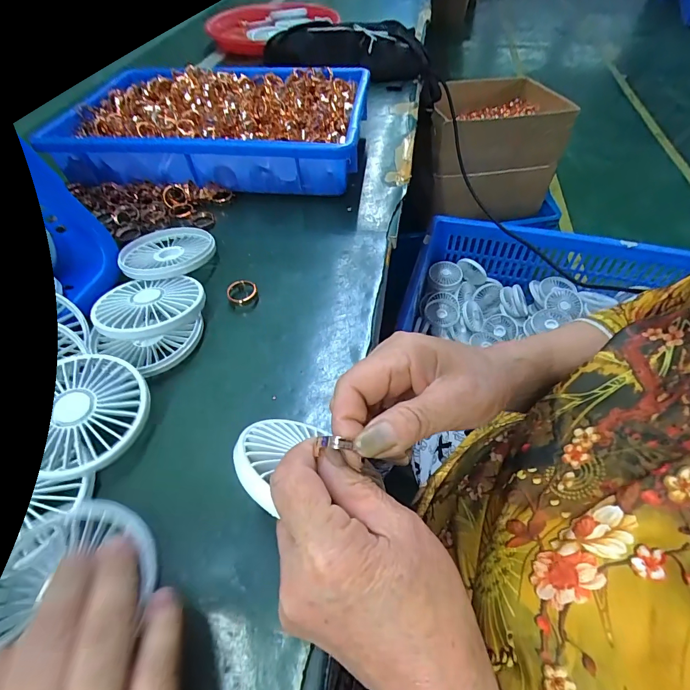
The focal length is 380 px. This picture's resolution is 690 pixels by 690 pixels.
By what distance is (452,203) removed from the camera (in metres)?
1.047

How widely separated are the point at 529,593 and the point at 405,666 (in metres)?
0.060

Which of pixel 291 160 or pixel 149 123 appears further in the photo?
pixel 149 123

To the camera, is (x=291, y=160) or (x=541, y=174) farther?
(x=541, y=174)

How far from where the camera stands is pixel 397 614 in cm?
14.2

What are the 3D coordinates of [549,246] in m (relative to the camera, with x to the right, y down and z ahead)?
(0.484, -0.232, 0.901)

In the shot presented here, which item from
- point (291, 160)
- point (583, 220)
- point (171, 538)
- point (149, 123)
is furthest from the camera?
point (583, 220)

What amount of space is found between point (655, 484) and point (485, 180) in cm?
99.5

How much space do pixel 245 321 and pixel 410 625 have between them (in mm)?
261

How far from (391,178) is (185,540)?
0.417 metres

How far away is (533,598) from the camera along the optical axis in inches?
6.23

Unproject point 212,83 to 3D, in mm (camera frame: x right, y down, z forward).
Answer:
(-165, -324, 473)

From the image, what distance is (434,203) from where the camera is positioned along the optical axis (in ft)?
3.346

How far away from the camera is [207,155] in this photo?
0.397 metres

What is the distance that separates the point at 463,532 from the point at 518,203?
105.4cm

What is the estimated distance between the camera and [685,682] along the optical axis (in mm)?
114

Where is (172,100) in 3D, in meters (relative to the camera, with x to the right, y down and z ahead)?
(-0.212, -0.301, 0.468)

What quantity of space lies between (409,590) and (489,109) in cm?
127.8

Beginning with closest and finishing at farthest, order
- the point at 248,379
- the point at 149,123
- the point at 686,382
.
the point at 686,382 → the point at 248,379 → the point at 149,123

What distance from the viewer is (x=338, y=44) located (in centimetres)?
63.0

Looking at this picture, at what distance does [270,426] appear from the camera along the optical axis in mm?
231

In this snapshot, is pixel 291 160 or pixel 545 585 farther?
pixel 291 160

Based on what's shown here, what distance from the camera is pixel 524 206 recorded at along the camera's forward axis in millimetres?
1088
